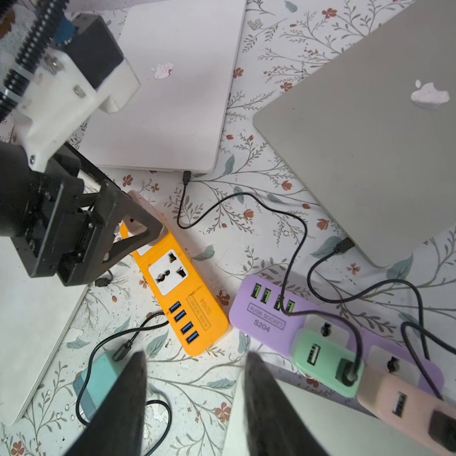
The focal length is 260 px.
Lining my fingers up with the purple power strip @ (x=267, y=319) takes a sideways move of 6.4 cm right.
The purple power strip @ (x=267, y=319) has a depth from the camera of 22.8 cm.
